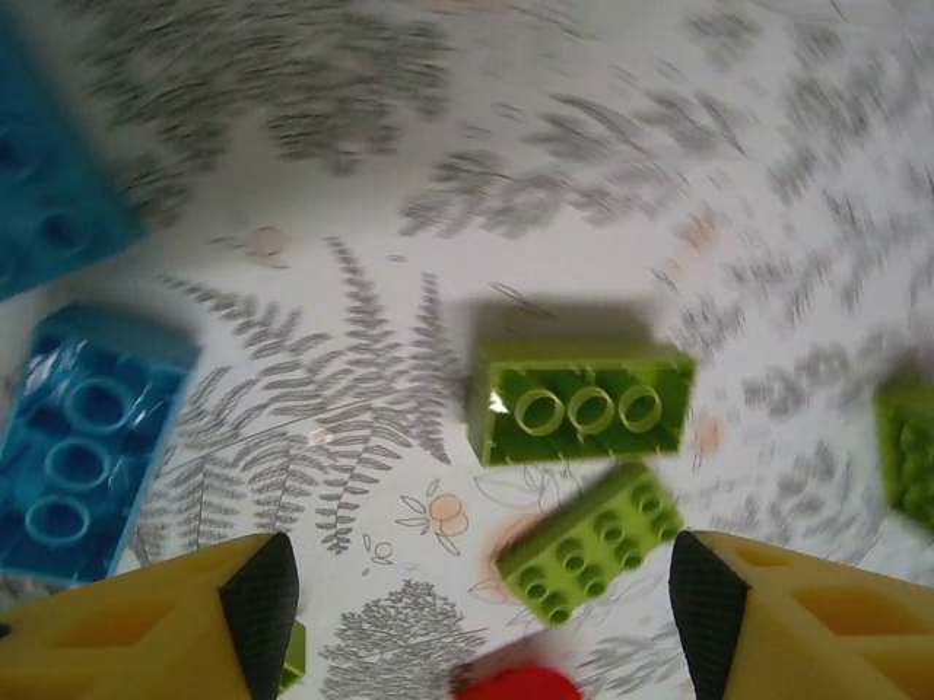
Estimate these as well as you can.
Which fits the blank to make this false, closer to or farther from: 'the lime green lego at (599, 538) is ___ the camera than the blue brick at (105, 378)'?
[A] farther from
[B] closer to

B

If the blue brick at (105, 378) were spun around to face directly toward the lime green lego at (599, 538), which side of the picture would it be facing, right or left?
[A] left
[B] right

B

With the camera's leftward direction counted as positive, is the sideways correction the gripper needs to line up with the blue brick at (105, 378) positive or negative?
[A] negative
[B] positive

B

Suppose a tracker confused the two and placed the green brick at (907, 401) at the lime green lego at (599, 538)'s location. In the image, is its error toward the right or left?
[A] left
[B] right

A

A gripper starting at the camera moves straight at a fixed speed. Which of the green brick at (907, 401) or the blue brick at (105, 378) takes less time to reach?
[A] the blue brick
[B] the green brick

A

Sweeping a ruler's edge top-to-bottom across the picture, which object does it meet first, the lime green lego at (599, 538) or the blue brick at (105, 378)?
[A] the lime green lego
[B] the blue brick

B

